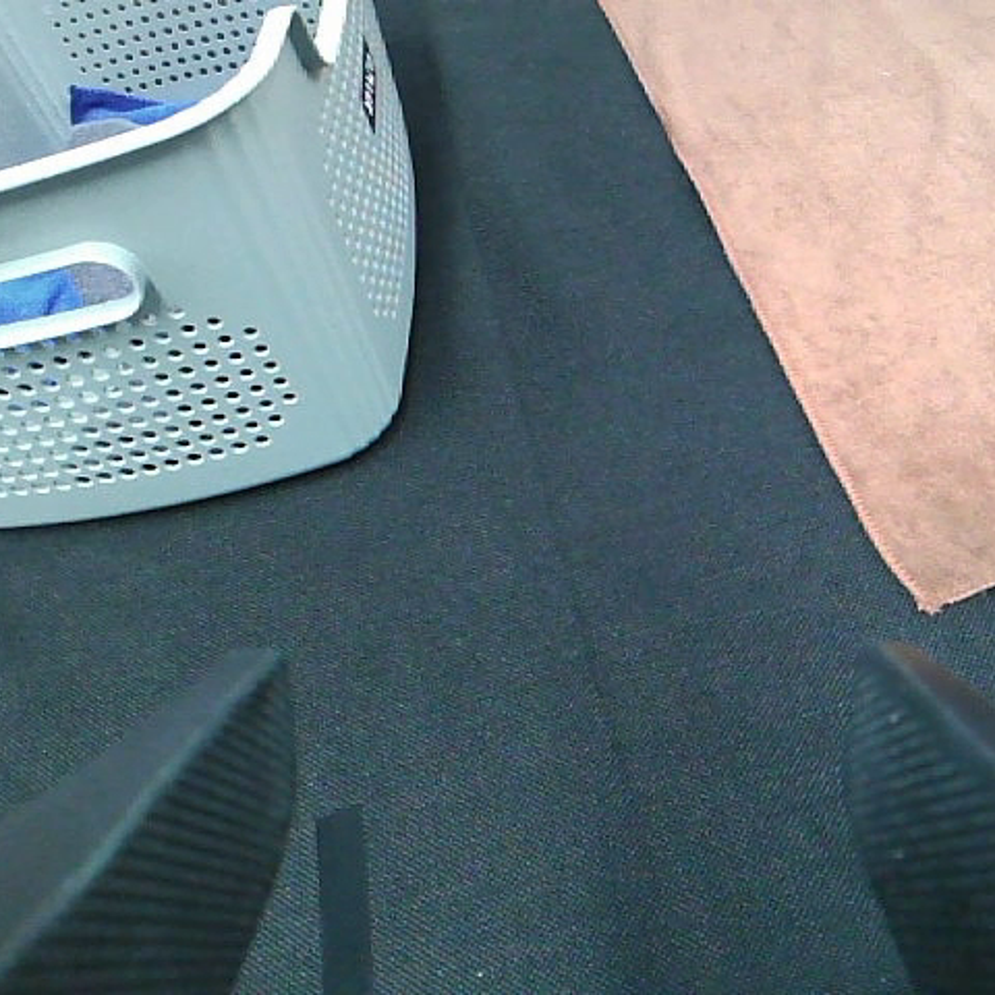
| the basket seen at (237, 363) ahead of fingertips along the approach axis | 28.1 centimetres |
